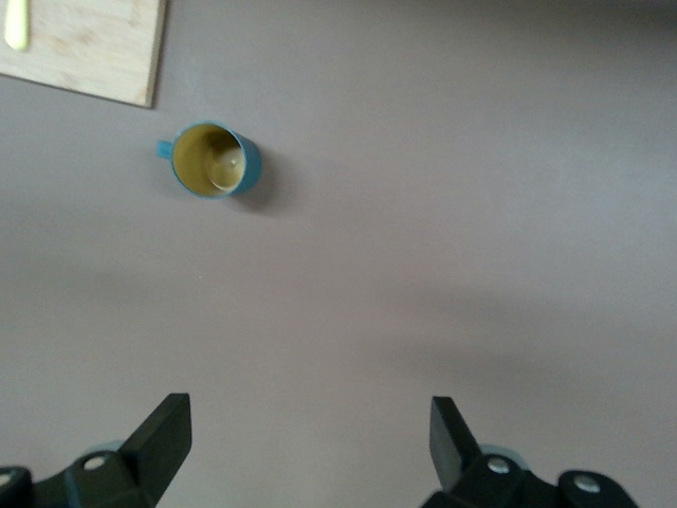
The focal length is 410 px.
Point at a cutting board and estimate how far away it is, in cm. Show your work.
Pixel: (92, 47)
Endpoints: (30, 35), (157, 53)
Size in the image = sqrt((157 - 30)**2 + (53 - 35)**2) = 128 px
Real size ~ 15.3 cm
Distance = focal length * real size / size in the image = 410 * 15.3 / 128 = 49.0 cm
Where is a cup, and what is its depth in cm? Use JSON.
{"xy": [215, 161], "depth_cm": 52.5}
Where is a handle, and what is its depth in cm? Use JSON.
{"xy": [163, 148], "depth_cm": 45.4}
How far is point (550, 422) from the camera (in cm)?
57.8
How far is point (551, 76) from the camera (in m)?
0.500
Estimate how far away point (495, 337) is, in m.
0.559
